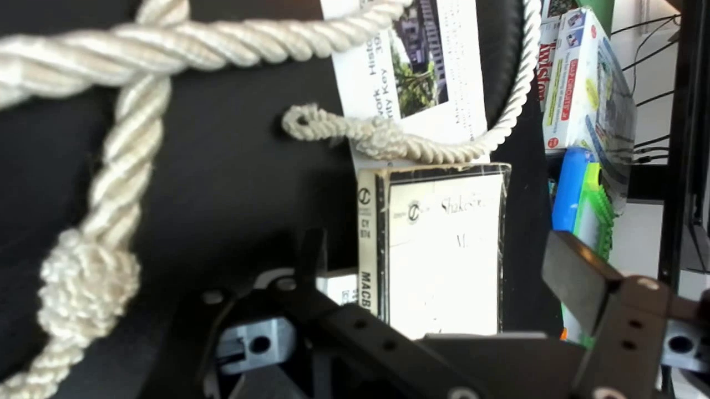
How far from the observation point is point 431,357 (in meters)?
0.077

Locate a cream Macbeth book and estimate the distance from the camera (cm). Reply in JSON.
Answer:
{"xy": [444, 250], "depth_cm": 18.9}

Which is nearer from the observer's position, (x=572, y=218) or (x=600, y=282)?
(x=600, y=282)

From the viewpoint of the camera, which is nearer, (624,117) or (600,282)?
(600,282)

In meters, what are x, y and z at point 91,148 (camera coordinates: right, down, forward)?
(-0.069, -0.014, 0.105)

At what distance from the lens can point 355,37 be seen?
0.161 metres

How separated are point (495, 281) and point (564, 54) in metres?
0.523

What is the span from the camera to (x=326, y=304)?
102 millimetres

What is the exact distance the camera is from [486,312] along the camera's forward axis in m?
0.220

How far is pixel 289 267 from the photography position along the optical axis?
0.155 m

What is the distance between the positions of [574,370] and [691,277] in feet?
2.724

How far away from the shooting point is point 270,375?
151 millimetres

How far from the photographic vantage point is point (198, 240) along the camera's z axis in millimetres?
127

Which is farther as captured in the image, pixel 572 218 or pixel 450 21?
pixel 572 218

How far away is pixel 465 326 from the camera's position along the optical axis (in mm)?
207

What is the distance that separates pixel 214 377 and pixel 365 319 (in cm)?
3.4

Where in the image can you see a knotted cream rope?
(238, 44)

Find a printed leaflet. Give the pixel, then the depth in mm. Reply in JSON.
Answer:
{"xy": [466, 66], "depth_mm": 236}

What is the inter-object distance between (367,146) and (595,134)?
59.7 centimetres

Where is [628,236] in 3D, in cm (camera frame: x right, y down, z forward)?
(54.7, 7.2, 82.6)
